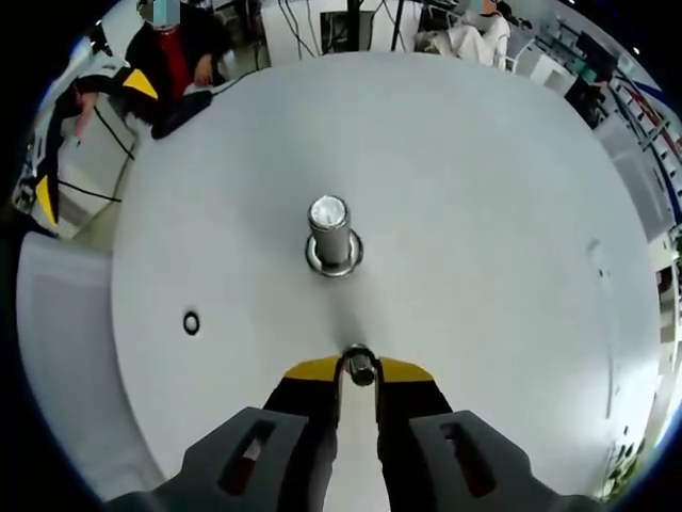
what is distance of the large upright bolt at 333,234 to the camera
3.9 in

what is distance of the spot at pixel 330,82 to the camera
9.0 in

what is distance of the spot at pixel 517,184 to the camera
7.4 in

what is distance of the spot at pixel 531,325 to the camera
5.6 in

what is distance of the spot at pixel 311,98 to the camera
8.5 in

